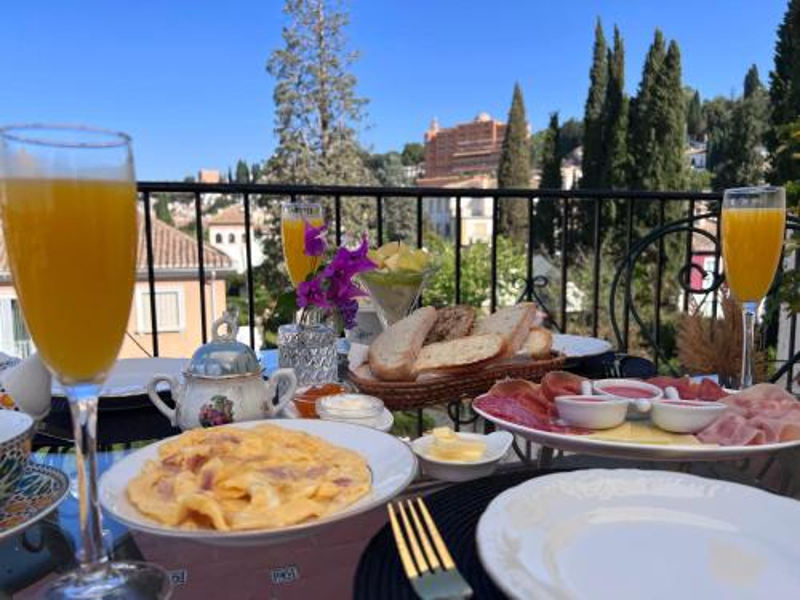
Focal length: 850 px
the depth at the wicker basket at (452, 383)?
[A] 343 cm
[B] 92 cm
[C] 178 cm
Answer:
B
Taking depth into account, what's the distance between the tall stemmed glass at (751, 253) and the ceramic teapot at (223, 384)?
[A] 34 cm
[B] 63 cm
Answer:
B
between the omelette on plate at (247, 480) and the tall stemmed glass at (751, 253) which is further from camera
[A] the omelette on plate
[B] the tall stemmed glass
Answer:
B
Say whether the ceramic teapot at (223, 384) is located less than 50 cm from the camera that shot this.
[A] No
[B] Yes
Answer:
A
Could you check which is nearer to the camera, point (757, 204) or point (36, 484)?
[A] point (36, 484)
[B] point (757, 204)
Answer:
A
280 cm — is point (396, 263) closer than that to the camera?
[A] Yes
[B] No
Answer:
A
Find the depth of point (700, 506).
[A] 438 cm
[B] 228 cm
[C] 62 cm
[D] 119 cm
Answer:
C
